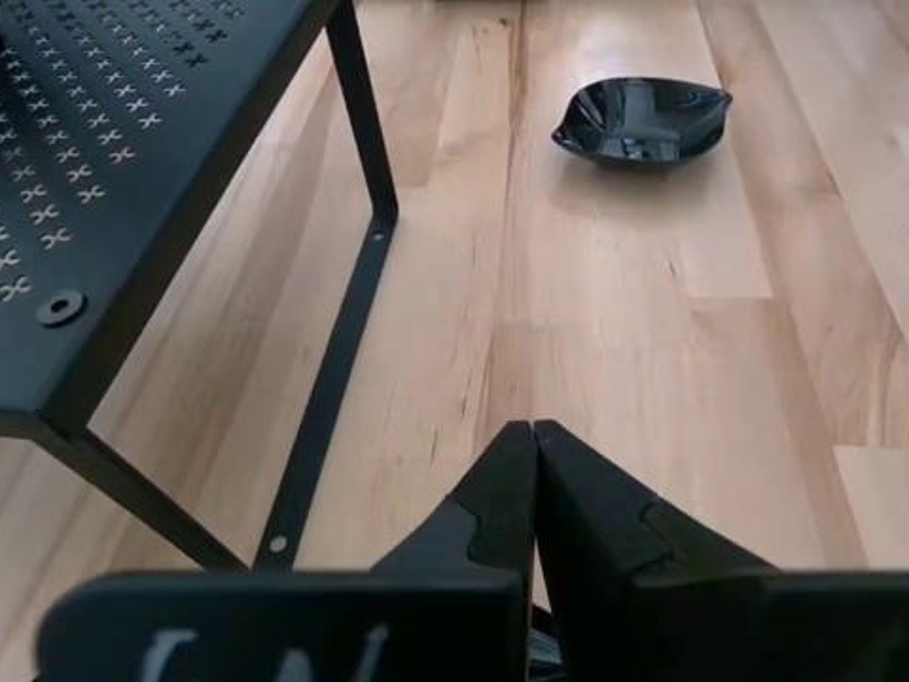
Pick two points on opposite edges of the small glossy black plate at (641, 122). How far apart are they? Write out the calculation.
Physical size ≈ 9.1 cm
Opposite edges: (566, 118), (724, 126)
Size in pixels = √((724 − 566)² + (126 − 118)²) = 158 px
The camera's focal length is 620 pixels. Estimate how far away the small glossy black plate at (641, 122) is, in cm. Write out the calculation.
Distance = focal length × physical size / size in pixels = 620 × 9.1 / 158 = 35.7 cm
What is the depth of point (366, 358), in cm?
29.0
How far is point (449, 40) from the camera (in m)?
0.48
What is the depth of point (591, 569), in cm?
6.7
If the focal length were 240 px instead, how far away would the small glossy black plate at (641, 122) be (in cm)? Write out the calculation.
Distance = focal length × physical size / size in pixels = 240 × 9.1 / 158 = 13.8 cm
